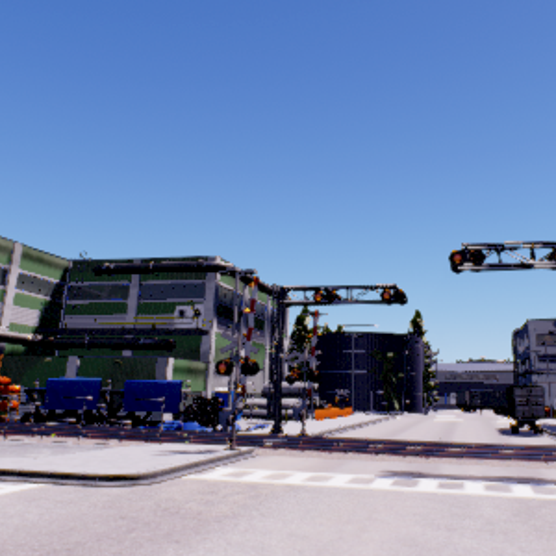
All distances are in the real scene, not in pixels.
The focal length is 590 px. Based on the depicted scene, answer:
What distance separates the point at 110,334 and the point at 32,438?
94.0ft

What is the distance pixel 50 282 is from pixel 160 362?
60.7ft

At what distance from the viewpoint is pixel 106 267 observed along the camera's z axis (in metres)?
59.5

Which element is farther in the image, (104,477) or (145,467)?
(145,467)

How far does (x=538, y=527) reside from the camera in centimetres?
1292

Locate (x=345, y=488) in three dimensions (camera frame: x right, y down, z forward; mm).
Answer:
(2092, 6095, 18074)

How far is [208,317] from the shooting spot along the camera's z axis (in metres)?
56.9

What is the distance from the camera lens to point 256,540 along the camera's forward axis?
1170cm

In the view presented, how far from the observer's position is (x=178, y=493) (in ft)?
55.2

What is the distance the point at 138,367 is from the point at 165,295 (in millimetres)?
11115

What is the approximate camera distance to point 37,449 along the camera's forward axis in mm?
28747

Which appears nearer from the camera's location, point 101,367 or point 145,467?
point 145,467

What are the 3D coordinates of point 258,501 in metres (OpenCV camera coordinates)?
(-0.40, 5.57, 15.80)

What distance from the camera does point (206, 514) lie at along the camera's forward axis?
14.1m

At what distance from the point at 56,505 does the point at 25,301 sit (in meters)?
45.5

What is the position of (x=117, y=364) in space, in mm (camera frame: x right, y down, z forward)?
(-12631, 6683, 50040)

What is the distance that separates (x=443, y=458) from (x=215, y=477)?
10.9 meters

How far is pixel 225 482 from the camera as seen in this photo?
19.0m

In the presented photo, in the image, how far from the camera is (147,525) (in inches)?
509

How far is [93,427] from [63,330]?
21621 mm

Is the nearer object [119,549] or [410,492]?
[119,549]

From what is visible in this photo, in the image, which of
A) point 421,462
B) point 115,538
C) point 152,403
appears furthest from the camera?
point 152,403

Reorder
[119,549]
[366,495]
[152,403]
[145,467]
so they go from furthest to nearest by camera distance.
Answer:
[152,403], [145,467], [366,495], [119,549]
